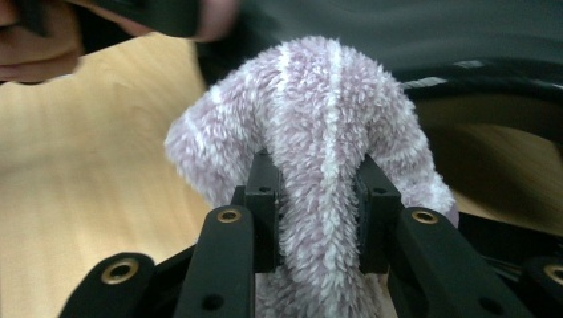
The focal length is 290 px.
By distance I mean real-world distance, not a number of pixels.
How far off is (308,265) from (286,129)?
4.1 centimetres

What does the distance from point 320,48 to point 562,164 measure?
8.87 inches

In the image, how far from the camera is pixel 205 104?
10.4 cm

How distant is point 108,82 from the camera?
0.321 metres

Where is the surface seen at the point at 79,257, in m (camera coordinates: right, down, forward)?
(-0.131, 0.064, 0.185)

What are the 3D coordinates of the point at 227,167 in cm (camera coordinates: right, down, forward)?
(-1.8, 0.3, 10.0)

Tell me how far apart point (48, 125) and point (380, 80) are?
317 millimetres

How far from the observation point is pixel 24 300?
0.558 feet

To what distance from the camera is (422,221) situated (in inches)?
2.66

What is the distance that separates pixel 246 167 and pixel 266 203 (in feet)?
0.096

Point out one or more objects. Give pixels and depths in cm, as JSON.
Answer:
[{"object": "fluffy lilac striped cloth", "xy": [319, 133], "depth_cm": 8.9}]

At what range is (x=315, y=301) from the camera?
76 millimetres

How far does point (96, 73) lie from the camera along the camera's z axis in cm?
33.7

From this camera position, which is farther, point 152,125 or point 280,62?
point 152,125

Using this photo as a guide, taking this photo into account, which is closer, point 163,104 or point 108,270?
point 108,270

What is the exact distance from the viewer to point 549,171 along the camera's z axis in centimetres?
20.6

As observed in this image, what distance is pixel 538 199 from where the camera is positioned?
0.192 meters

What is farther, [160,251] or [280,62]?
[160,251]
